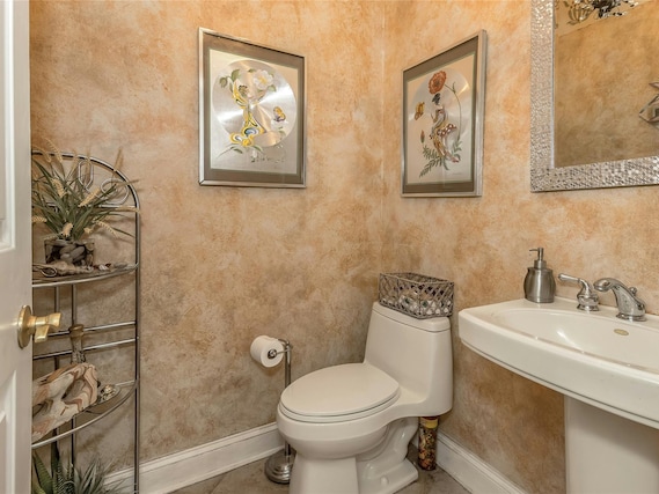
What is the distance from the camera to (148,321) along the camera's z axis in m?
1.53

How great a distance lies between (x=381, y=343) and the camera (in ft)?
5.57

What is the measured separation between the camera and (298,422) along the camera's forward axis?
130cm

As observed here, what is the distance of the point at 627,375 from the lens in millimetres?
643

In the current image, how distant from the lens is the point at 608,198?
1.10 metres

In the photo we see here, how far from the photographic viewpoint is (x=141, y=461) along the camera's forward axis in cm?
154

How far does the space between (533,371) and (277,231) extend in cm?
124

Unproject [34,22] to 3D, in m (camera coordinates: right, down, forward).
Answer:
(-0.99, -0.76, 1.31)

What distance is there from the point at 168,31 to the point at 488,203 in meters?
1.43

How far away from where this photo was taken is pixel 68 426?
4.62 feet

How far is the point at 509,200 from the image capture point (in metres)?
1.39

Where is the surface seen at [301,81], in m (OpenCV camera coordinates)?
(-0.13, -0.78, 1.78)

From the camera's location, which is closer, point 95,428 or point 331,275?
point 95,428

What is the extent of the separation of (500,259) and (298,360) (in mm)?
1046

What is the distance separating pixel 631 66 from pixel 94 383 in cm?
189

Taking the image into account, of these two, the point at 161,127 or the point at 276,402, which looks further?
the point at 276,402

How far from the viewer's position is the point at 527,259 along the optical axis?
1.33m

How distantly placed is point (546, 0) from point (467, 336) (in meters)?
1.15

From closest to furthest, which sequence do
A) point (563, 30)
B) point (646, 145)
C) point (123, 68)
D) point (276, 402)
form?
point (646, 145)
point (563, 30)
point (123, 68)
point (276, 402)

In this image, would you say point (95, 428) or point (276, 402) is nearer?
point (95, 428)

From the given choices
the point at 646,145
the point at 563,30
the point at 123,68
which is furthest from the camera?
the point at 123,68

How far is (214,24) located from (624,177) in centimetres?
160

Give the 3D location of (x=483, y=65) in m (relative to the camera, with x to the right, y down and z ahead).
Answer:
(0.60, -0.71, 1.45)
